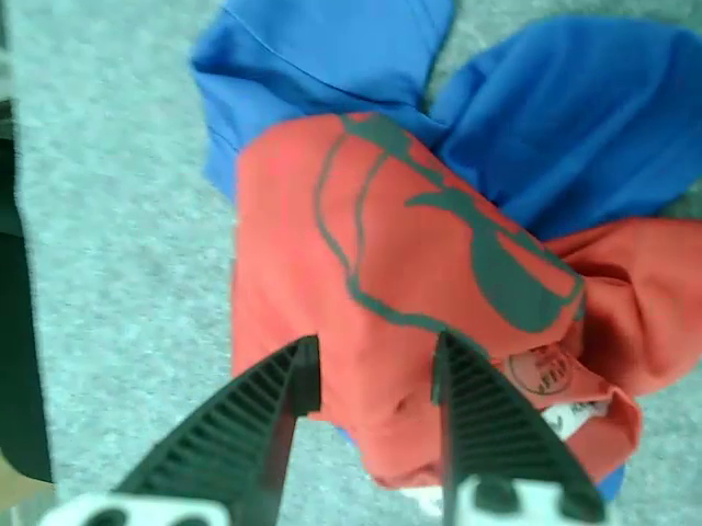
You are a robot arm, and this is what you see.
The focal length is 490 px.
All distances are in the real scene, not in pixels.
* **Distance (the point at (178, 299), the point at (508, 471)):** 10 in
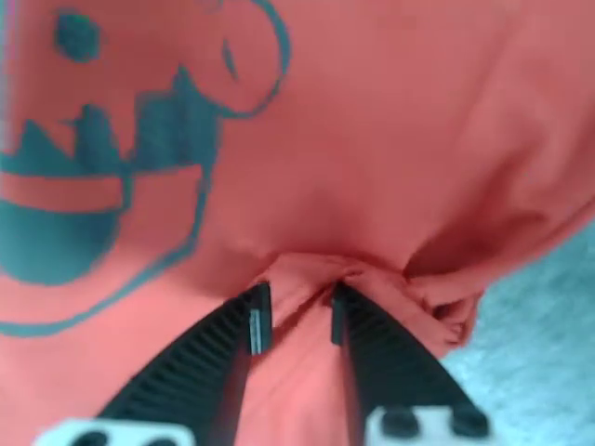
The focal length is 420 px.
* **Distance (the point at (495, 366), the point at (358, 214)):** 3 in
